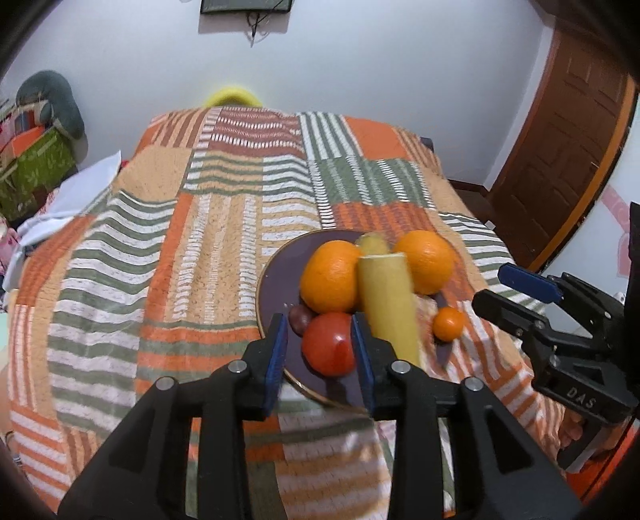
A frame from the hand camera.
Give me the range from the camera to the dark grape at (300,315). Use cm. Roughly is fine.
19 cm.

Compared with the tomato at (328,348), is the dark purple plate at (276,280) closer to the camera?
No.

depth from camera for the small mandarin at (447,324)
Use cm. Roughly is fine.
20 cm.

quick check: point (419,94) or point (358,329) closer to cam?
Point (358,329).

